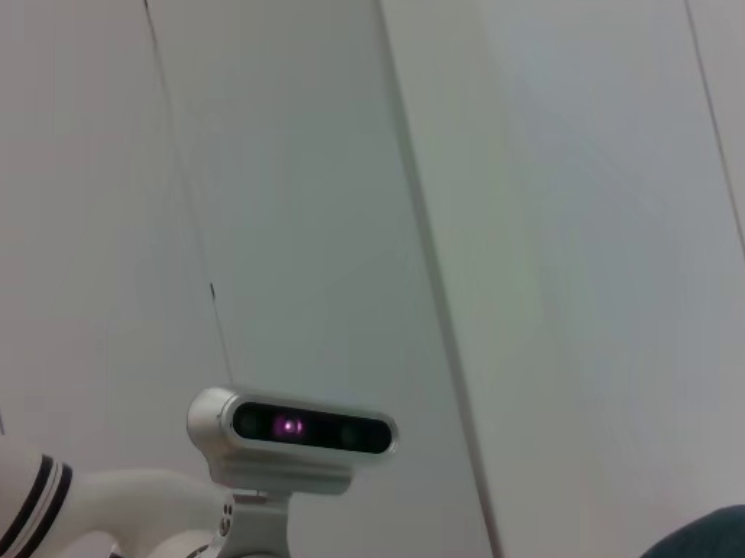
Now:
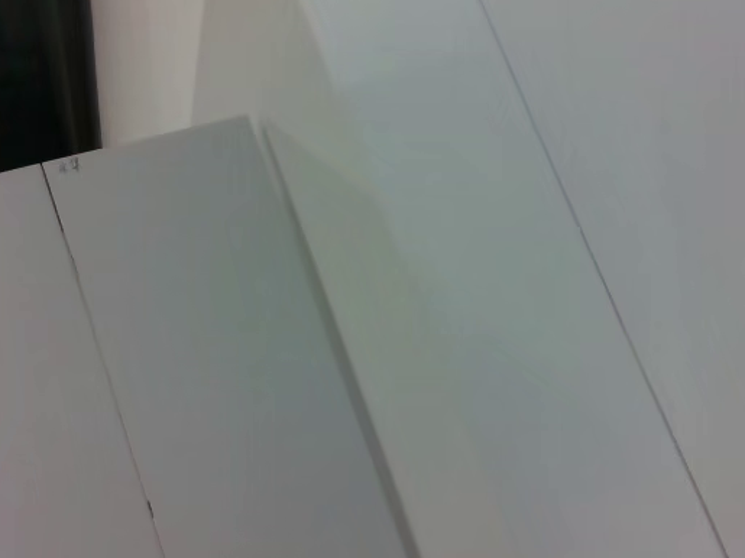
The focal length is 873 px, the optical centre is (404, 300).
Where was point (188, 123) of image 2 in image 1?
out of view
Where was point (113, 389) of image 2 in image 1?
[183, 164]
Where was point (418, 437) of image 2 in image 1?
[478, 249]
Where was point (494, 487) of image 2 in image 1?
[548, 303]
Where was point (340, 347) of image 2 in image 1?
[409, 153]
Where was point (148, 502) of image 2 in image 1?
[209, 277]
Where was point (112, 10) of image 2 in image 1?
out of view
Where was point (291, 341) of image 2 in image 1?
[361, 141]
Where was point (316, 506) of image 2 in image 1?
[367, 304]
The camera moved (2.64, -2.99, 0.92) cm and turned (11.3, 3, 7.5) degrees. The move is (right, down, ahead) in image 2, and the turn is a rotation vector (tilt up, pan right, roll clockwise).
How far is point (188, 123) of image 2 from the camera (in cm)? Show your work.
In image 1: out of view, so can't triangulate
Depth by eye ≈ 214.3 cm
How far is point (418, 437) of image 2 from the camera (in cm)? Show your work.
In image 1: (478, 249)
Lens distortion: small
Without the rotation = (478, 249) rotated by (-11.3, -3, -7.5) degrees = (436, 415)
Shift in y = 415 - 437 = -22 px
Pixels from centre = 415 - 300 = 115 px
Depth = (focal length · move down - pixels from centre · move ahead) / shift = (873 · (-2.99) - 115 · 0.92) / (-22) = (-2610.27 - 105.8) / (-22) = -2716.07 / (-22) = 123.5 cm
